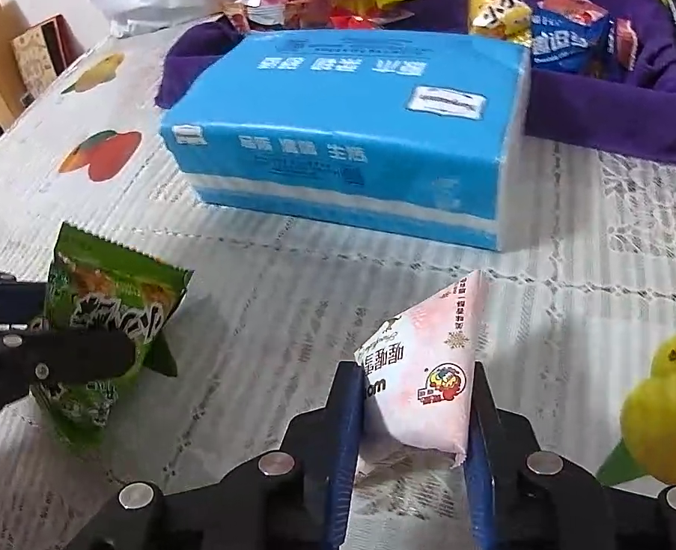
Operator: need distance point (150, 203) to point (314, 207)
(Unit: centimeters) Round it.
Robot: 11 centimeters
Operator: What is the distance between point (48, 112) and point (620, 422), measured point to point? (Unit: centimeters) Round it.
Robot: 53 centimeters
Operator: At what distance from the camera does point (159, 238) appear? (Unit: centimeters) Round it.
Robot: 23 centimeters
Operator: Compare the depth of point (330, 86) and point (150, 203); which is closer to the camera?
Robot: point (330, 86)
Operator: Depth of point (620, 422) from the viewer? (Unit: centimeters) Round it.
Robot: 13 centimeters
